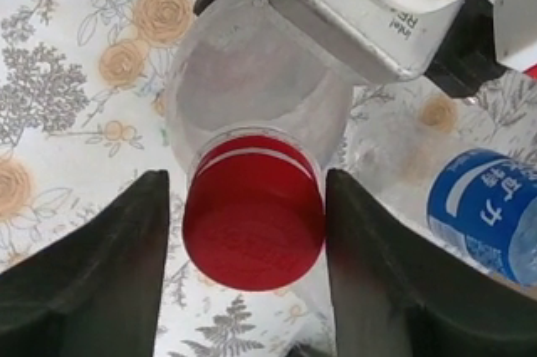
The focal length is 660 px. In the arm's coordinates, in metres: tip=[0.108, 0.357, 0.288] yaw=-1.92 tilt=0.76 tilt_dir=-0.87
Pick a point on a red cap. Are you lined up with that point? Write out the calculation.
Red cap: at (254, 208)
Going straight down, the gripper lands at: (246, 184)
Error right in the image ~ -0.005 m
Error up in the image ~ 0.001 m
Image right, in the arm's axes = (cos(yaw), sin(yaw)) = (cos(-1.92), sin(-1.92)) = (-0.342, -0.940)
Image up, in the arm's axes = (-sin(yaw), cos(yaw)) = (0.940, -0.342)
Move = error right * image right + error up * image up = -0.005 * (-0.342, -0.940) + 0.001 * (0.940, -0.342) = (0.003, 0.004) m
Goal = tip + move = (0.108, 0.357) + (0.003, 0.004) = (0.111, 0.361) m
Length of the move = sqrt(0.003**2 + 0.004**2) = 0.005 m
Lined up (within 0.02 m)? 0.005 < 0.02, so yes
